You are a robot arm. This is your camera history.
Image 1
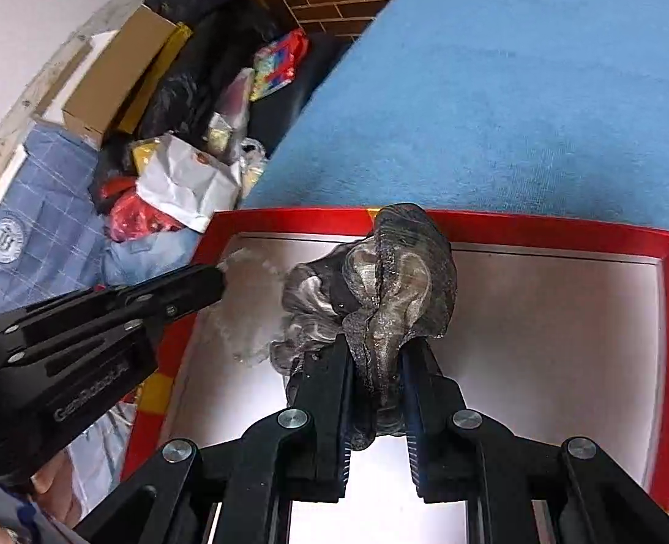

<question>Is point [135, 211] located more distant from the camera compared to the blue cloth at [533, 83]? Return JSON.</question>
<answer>{"value": true}</answer>
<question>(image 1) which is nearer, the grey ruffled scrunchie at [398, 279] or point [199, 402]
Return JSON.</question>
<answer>{"value": "grey ruffled scrunchie at [398, 279]"}</answer>
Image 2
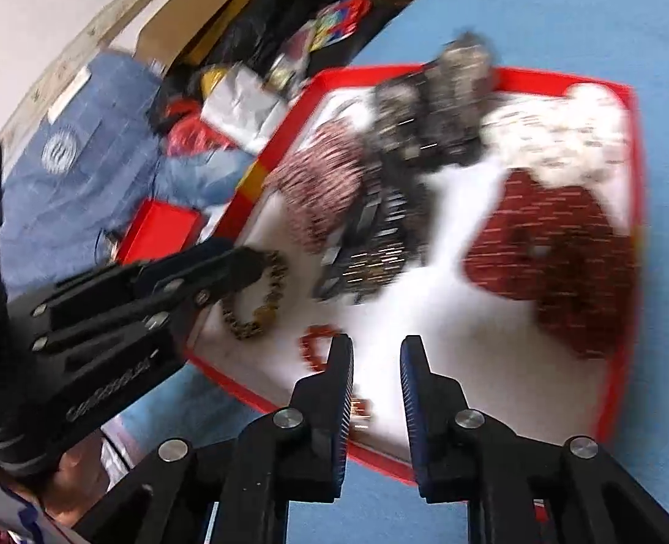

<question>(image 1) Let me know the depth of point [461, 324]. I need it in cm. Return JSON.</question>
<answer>{"value_cm": 16.4}</answer>
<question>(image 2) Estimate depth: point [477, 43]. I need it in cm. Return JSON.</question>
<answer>{"value_cm": 18.6}</answer>
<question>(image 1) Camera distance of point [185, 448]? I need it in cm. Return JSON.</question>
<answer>{"value_cm": 7.0}</answer>
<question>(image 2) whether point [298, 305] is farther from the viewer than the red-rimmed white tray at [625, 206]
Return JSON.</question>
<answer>{"value": true}</answer>
